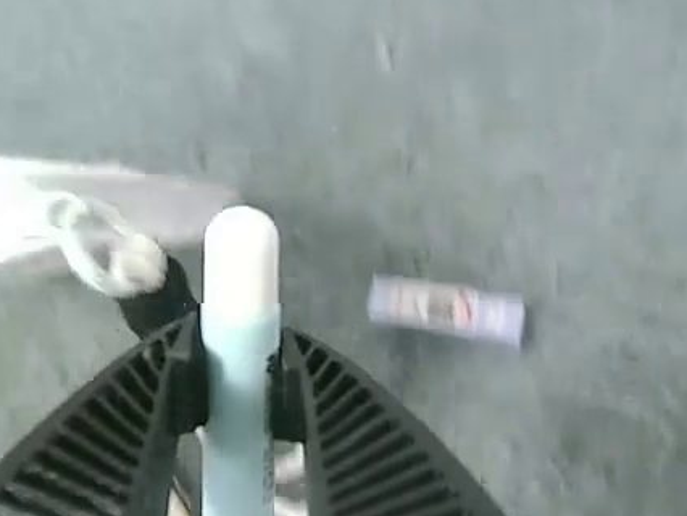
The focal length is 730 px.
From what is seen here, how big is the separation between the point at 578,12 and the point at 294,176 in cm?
19.0

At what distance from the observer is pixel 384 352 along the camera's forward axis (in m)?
0.349

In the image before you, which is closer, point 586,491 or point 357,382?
point 357,382

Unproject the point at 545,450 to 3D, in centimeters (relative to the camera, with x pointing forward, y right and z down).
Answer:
(31.6, 8.4, 8.0)

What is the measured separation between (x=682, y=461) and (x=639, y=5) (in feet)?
0.832

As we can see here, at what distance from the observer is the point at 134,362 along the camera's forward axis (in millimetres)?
117

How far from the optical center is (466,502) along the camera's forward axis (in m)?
0.093

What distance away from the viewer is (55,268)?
1.348 ft

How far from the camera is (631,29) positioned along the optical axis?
414 millimetres

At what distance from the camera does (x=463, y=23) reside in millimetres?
441

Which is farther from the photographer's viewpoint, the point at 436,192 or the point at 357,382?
the point at 436,192

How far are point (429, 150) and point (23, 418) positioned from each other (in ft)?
0.841

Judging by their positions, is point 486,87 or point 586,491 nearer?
point 586,491

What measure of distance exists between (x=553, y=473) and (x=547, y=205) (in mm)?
131

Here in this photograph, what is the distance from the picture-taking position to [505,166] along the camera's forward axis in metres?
0.388

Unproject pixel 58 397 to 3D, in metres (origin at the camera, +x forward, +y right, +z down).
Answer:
(0.368, -0.146, 0.072)

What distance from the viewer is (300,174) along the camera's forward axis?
1.348 ft

